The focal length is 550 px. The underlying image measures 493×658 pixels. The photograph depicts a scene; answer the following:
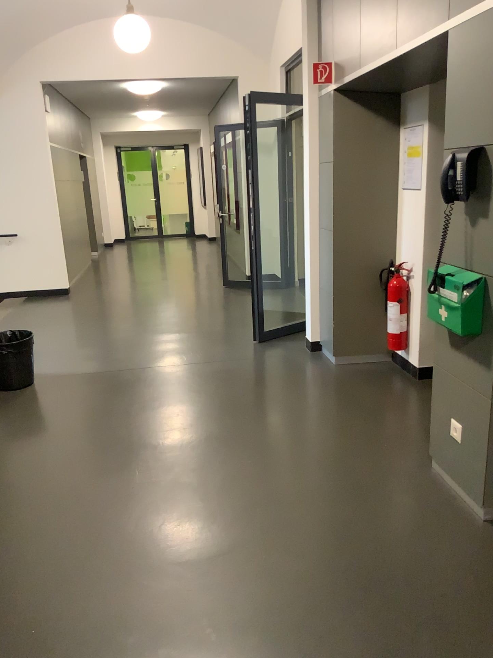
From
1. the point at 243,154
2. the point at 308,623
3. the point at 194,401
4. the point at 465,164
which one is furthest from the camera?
the point at 243,154

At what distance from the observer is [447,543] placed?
7.55 ft

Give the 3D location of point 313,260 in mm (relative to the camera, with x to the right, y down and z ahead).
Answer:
(549, -568, 4499)

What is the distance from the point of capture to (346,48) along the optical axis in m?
3.52

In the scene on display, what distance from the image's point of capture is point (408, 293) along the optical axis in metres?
4.11

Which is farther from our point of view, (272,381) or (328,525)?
(272,381)

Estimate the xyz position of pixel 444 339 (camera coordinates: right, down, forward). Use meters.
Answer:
(0.90, 0.05, 2.49)

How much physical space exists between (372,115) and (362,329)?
162cm

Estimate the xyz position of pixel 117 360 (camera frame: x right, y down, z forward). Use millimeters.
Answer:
(-1124, 274, 4774)

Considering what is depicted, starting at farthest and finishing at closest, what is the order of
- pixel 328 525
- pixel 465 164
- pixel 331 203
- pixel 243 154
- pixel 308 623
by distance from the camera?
pixel 243 154 > pixel 331 203 > pixel 328 525 > pixel 465 164 > pixel 308 623

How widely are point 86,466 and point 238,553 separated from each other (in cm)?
115

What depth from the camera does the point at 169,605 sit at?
2032 millimetres

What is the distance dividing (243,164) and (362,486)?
3110 millimetres

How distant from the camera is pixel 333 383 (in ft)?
13.5

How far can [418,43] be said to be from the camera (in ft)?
8.38

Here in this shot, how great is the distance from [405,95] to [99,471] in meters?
3.18

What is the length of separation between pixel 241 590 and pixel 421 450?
140 cm

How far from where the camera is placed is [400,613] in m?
1.95

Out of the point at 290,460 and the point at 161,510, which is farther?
the point at 290,460

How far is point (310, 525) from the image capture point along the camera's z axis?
2453 mm

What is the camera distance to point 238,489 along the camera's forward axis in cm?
276

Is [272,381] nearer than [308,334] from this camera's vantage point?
Yes

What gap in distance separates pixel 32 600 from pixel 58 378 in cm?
250
